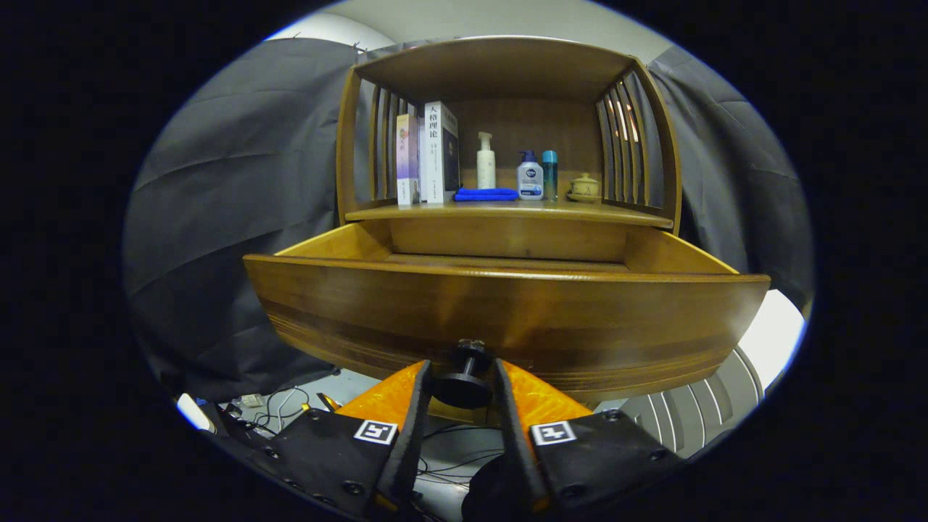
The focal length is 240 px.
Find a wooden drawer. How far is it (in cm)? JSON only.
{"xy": [507, 312], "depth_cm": 13.5}
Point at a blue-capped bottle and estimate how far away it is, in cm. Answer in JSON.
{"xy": [529, 177], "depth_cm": 49.9}
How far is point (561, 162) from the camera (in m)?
0.56
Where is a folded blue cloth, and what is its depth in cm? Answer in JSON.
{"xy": [486, 194], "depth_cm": 48.5}
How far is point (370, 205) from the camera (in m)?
0.44
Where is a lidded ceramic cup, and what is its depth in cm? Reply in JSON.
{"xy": [585, 186], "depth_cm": 48.9}
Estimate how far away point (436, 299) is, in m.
0.14
